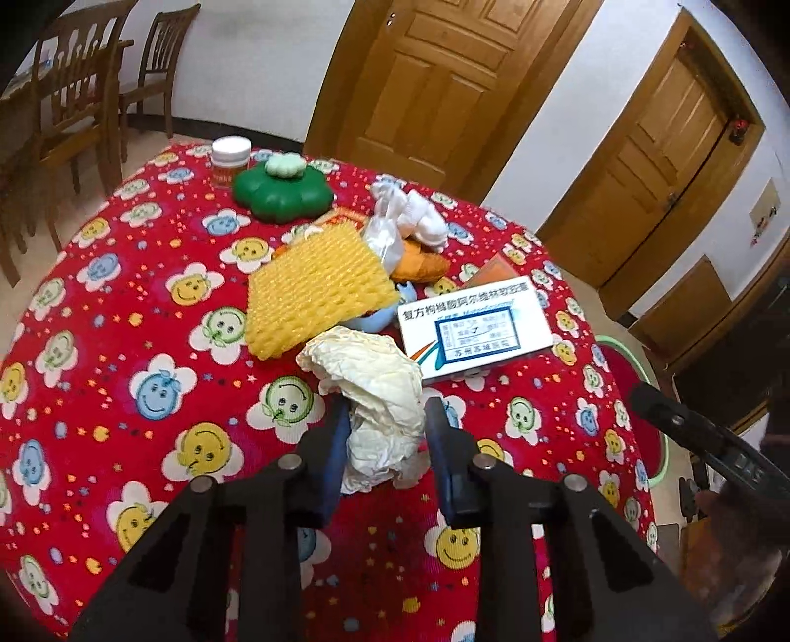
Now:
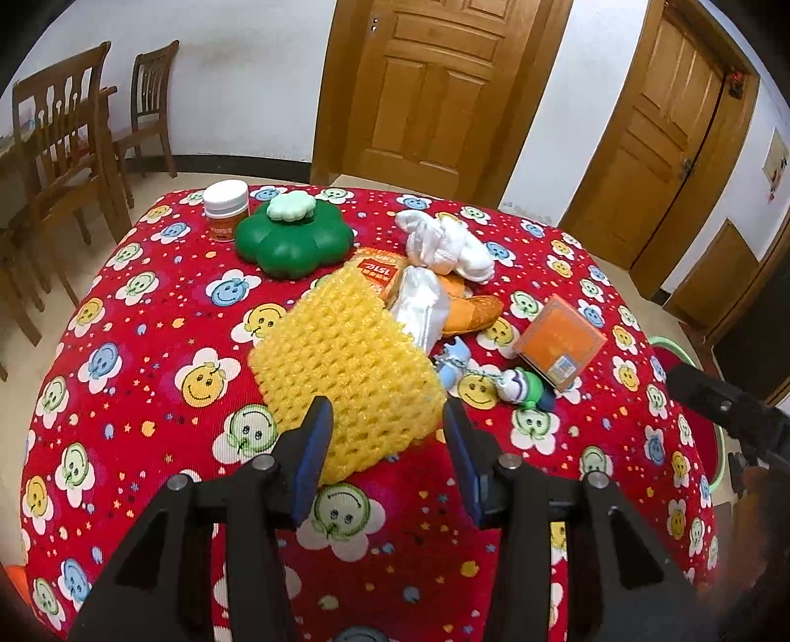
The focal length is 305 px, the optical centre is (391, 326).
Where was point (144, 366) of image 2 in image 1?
[140, 272]
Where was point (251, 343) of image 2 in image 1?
[235, 264]
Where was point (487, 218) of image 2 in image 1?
[454, 204]
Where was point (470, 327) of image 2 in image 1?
[418, 275]
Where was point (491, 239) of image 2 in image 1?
[454, 221]
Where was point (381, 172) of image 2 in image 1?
[370, 161]
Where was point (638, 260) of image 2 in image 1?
[609, 281]
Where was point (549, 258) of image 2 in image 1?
[506, 246]
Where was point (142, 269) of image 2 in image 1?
[147, 201]
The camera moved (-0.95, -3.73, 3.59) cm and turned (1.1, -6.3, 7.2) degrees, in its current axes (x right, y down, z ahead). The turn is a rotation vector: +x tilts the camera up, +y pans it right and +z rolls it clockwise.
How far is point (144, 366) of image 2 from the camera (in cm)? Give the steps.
Same point in image 1: (140, 272)
Lens distortion: too large to triangulate
Estimated depth ≈ 13.8 cm
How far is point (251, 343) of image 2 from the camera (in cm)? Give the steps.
Same point in image 1: (235, 264)
Lens distortion: too large to triangulate
Estimated depth ≈ 16.7 cm
